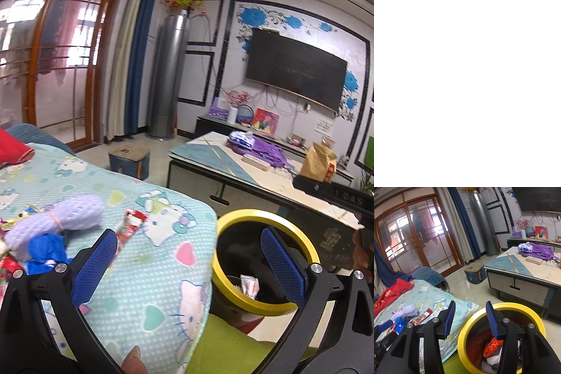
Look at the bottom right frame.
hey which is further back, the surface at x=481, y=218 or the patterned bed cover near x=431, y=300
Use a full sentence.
Out of the surface at x=481, y=218 and the patterned bed cover near x=431, y=300, the one further from the camera is the surface at x=481, y=218.
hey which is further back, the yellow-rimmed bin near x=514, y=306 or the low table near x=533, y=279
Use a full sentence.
Out of the yellow-rimmed bin near x=514, y=306 and the low table near x=533, y=279, the one further from the camera is the low table.
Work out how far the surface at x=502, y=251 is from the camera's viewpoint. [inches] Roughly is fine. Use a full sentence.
Along the camera's viewing axis, the surface at x=502, y=251 is 90 in out.
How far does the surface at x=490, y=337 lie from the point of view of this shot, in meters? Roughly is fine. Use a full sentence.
The distance between the lens and the surface at x=490, y=337 is 0.38 m.
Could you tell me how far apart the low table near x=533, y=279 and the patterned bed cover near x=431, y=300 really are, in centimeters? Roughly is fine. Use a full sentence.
Between the low table near x=533, y=279 and the patterned bed cover near x=431, y=300, the distance is 61 cm.
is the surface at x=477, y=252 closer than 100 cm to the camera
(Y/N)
N.
